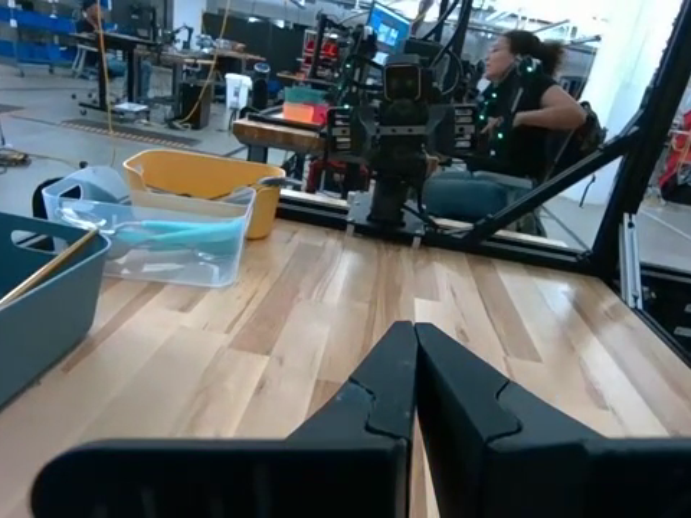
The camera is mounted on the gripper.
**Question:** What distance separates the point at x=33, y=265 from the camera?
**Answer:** In camera coordinates, the point at x=33, y=265 has a depth of 40.7 cm.

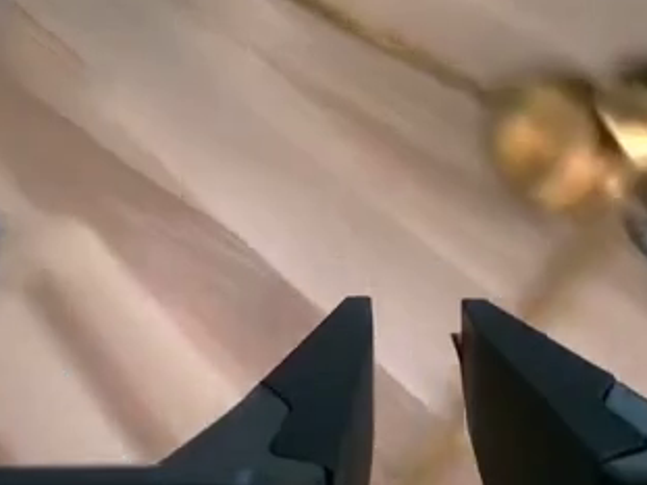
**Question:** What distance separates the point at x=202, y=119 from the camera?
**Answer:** In camera coordinates, the point at x=202, y=119 has a depth of 31.1 cm.

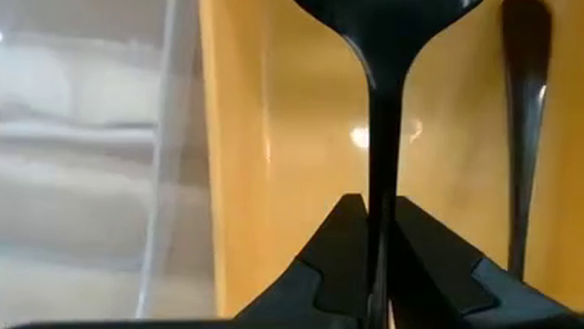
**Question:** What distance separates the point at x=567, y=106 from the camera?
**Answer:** In camera coordinates, the point at x=567, y=106 has a depth of 17.2 cm.

